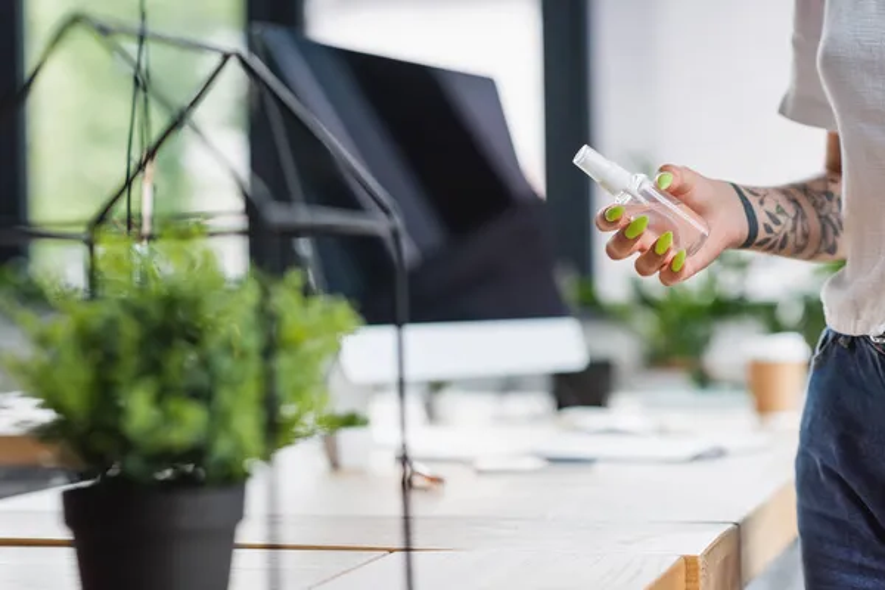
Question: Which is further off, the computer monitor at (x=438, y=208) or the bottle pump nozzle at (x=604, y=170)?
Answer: the computer monitor

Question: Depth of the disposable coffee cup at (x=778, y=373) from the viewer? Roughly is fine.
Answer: about 2.8 metres

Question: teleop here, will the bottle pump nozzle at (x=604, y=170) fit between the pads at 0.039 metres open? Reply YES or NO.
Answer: YES

